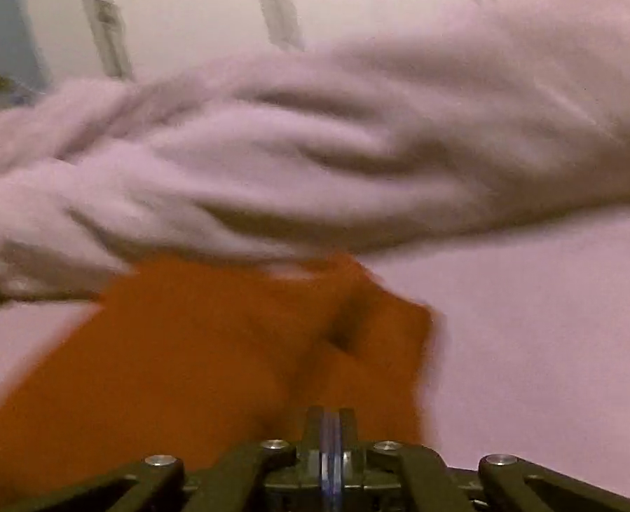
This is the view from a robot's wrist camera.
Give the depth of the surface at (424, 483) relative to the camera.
~3.1 inches
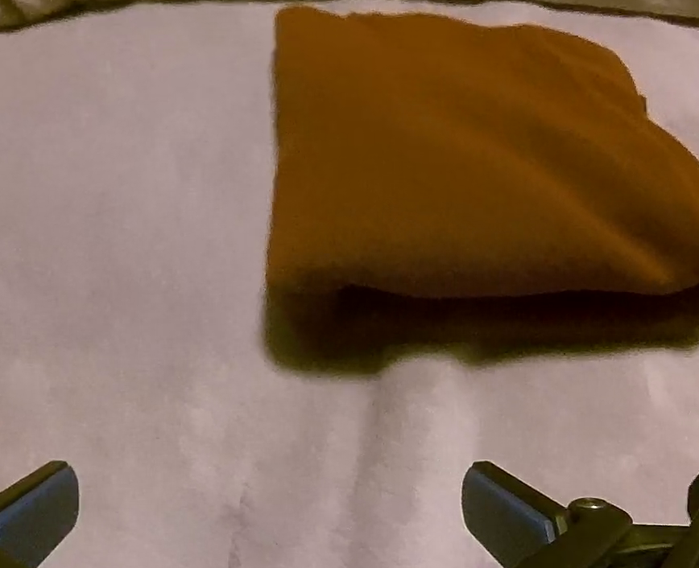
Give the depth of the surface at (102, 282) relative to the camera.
~11.5 inches
